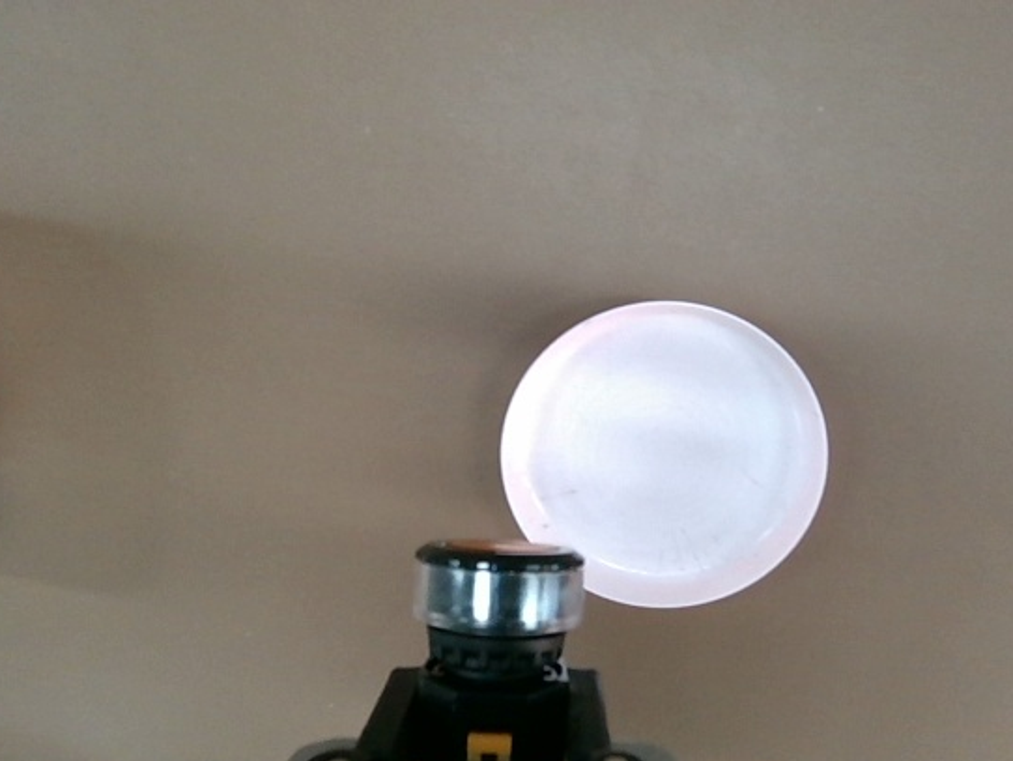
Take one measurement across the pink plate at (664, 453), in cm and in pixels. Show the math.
True size ≈ 18.5 cm
Edge pixels: (548, 348), (785, 556)
Size in pixels = √((785 − 548)² + (556 − 348)²) = 315 px
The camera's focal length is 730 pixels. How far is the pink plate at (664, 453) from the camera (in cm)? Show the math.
Distance from the camera = focal length × true size ÷ size in pixels = 730 × 18.5 ÷ 315 = 42.9 cm
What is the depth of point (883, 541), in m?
0.428
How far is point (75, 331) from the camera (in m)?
0.462
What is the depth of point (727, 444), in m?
0.417
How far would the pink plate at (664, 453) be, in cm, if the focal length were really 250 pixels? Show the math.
Distance from the camera = focal length × true size ÷ size in pixels = 250 × 18.5 ÷ 315 = 14.7 cm
